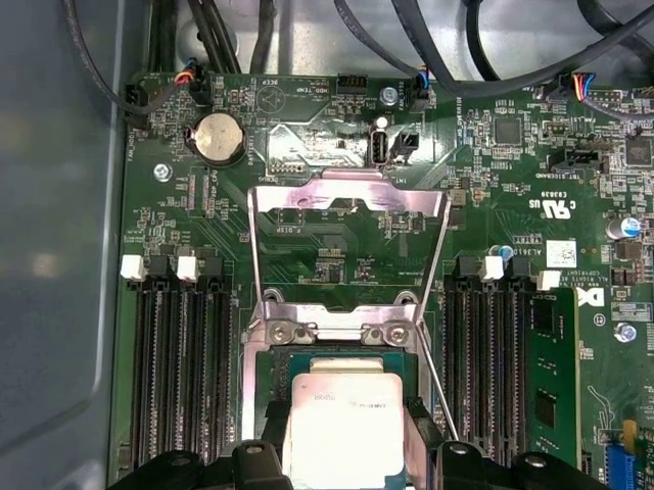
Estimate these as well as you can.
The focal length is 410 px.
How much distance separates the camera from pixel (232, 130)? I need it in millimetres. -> Around 165 mm
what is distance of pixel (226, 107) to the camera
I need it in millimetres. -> Around 172 mm
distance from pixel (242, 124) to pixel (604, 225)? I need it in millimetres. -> Around 160 mm
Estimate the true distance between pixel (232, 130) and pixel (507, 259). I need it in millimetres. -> Around 122 mm
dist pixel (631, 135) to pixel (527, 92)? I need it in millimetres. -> Around 49 mm
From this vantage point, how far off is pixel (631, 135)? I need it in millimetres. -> Around 175 mm
